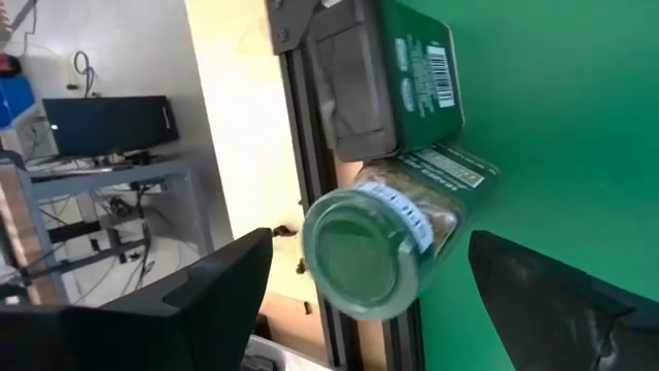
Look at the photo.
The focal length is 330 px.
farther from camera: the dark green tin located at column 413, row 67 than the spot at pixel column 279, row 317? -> Nope.
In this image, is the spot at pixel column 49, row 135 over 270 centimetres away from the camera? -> Nope.
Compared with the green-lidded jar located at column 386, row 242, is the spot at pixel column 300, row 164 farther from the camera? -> Yep.
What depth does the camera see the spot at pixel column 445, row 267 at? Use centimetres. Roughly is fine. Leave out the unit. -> 21
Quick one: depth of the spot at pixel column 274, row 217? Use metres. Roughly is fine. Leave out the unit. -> 0.29
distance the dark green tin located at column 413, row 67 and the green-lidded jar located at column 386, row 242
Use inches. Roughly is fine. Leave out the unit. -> 3
